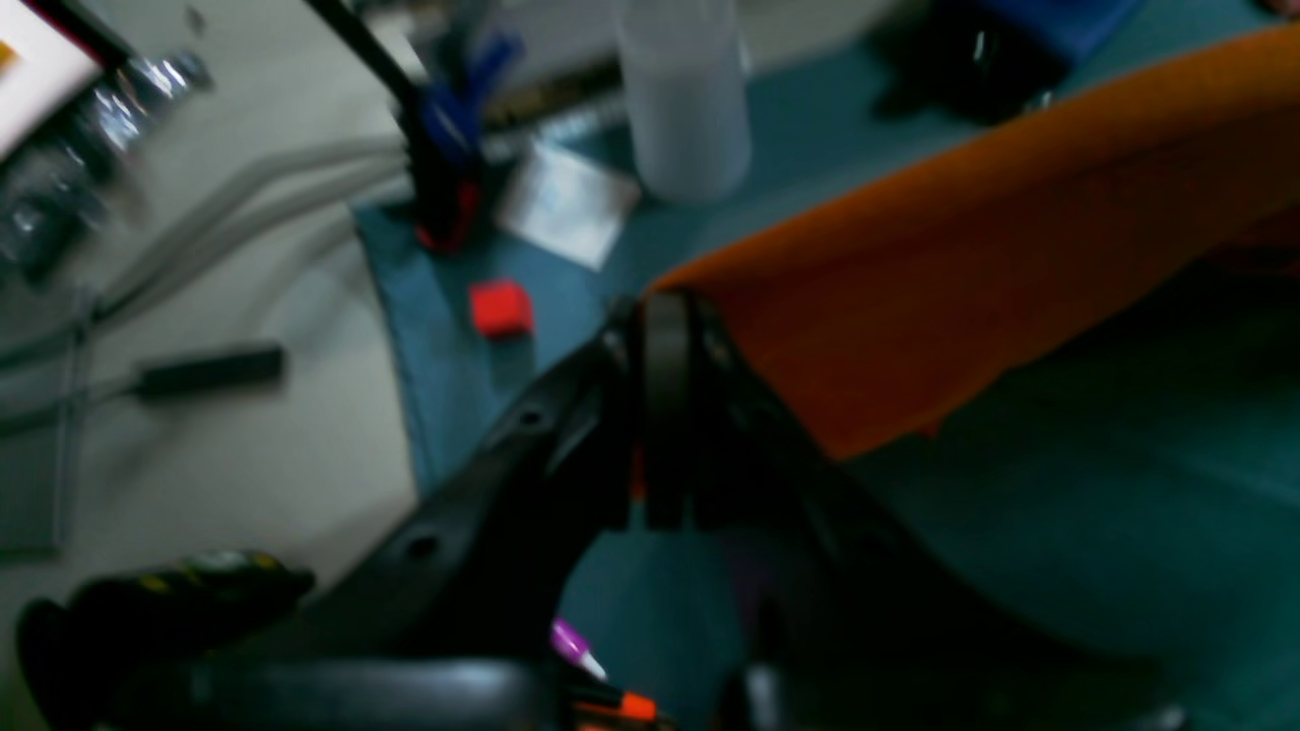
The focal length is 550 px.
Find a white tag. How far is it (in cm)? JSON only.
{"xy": [571, 199], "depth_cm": 38.9}
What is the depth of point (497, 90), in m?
0.408
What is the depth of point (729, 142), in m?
0.343
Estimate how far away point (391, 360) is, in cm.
39.1
